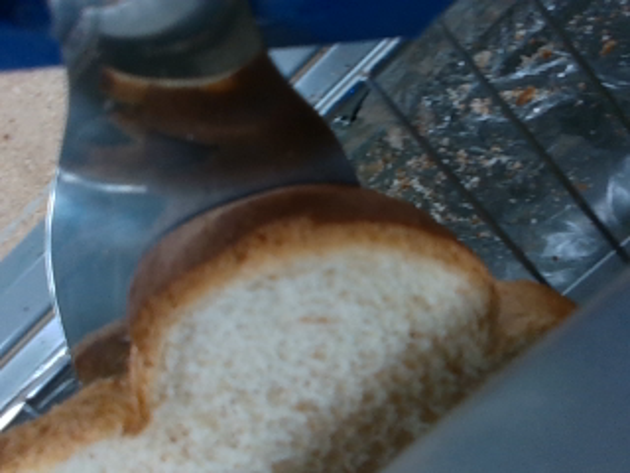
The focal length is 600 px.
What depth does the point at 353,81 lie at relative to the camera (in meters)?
0.178

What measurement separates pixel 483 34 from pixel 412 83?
0.085ft

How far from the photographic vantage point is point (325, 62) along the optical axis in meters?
0.174

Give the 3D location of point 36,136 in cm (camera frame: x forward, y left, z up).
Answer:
(25.7, 12.2, 4.1)

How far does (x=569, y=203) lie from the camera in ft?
0.674

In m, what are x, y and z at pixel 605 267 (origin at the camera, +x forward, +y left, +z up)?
(0.211, -0.098, -0.011)

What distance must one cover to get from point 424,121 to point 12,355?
155 mm

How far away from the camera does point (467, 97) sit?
0.193 metres

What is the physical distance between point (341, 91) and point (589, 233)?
10.0cm

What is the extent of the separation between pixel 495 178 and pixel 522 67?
36 mm

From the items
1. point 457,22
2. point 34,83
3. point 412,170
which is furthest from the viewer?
point 34,83

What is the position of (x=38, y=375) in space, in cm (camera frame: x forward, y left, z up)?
(20.0, 9.4, -4.7)

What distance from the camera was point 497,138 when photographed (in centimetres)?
19.8

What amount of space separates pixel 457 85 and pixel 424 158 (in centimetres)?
2.5

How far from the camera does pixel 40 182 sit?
262 millimetres

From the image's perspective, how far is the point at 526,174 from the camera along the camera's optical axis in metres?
0.202

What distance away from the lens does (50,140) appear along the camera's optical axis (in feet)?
0.844

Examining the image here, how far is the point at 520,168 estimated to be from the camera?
201 mm

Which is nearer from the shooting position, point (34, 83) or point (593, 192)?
point (593, 192)

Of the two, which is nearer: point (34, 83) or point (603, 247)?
point (603, 247)

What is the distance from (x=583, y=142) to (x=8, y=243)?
237 mm

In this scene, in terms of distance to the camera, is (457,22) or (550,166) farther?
(550,166)

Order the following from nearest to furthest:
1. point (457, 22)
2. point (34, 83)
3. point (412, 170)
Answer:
1. point (457, 22)
2. point (412, 170)
3. point (34, 83)
